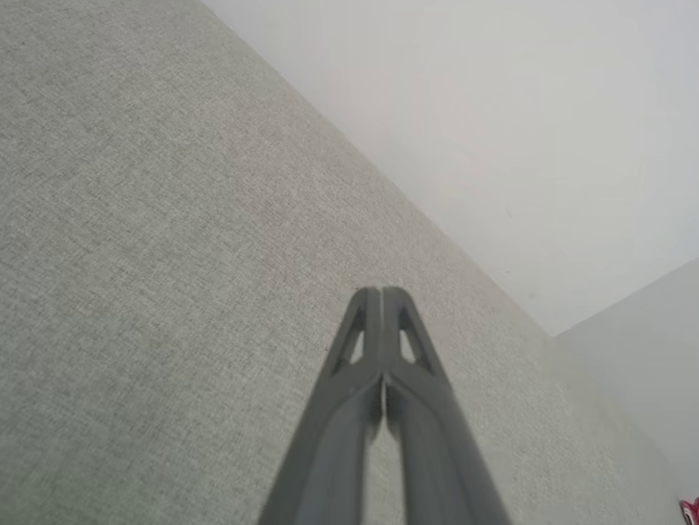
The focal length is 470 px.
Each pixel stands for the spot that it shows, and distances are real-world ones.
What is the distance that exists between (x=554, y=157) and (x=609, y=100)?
0.100 m

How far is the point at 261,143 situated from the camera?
0.324 m

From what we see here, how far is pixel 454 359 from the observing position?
1.081ft

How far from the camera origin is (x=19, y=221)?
18.6 cm

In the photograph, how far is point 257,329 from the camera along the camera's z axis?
231 mm

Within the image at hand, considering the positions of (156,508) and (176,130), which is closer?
(156,508)

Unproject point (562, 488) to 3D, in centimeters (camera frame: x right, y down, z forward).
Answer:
(15.1, 16.1, 33.6)

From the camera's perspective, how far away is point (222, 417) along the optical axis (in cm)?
19.8

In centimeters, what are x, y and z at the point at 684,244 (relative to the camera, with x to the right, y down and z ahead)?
(50.7, -2.5, 67.4)

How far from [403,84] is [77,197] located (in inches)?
19.26

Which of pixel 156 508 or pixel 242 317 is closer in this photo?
pixel 156 508

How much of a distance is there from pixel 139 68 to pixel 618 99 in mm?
561

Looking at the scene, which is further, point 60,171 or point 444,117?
point 444,117

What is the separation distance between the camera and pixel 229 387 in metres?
0.207

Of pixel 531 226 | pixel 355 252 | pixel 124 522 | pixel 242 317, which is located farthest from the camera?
pixel 531 226

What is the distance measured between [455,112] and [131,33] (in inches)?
16.89

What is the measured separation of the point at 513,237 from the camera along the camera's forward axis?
0.718m

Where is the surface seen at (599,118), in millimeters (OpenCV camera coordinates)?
(331, -189, 588)

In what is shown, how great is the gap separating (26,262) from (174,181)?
8.4 centimetres

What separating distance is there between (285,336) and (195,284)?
0.164 feet

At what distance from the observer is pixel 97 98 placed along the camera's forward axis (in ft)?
0.803

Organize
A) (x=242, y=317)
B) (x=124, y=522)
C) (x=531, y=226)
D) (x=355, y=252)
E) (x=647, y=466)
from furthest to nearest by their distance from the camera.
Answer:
(x=531, y=226)
(x=647, y=466)
(x=355, y=252)
(x=242, y=317)
(x=124, y=522)

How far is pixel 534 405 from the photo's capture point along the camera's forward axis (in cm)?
37.7
